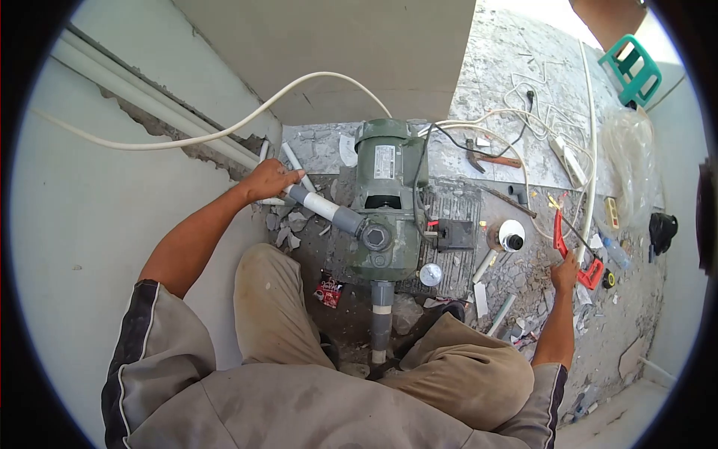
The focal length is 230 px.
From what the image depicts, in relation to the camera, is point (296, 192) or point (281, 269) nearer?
point (296, 192)

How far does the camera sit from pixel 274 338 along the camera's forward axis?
0.440 metres

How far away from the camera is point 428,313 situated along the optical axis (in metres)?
0.664

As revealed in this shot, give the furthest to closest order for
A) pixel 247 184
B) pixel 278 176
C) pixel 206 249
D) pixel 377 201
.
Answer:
pixel 377 201 > pixel 278 176 > pixel 247 184 > pixel 206 249

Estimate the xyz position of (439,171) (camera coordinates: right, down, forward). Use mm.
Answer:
(249, -147, 707)

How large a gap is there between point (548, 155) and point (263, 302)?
1.043 metres

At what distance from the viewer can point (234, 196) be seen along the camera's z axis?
35.3 cm

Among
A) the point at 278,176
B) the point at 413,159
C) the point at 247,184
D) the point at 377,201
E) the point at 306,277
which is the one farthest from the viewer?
the point at 306,277

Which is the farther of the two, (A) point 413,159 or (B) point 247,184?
(A) point 413,159

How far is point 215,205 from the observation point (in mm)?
331

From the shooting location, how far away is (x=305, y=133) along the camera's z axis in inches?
31.23

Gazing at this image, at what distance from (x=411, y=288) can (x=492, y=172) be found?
18.21 inches

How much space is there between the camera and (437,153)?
715 millimetres

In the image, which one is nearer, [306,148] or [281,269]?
[281,269]

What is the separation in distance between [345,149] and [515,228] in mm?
605

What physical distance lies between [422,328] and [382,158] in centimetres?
53.7

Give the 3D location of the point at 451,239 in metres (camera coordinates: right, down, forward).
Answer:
(0.174, 0.045, 0.426)

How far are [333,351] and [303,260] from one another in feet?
1.067

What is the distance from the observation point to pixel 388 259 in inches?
17.33

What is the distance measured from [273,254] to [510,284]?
0.727 meters

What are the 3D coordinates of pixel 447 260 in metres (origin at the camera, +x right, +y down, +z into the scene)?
(0.228, 0.117, 0.584)

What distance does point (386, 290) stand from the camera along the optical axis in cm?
49.2

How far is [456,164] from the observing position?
0.699 m
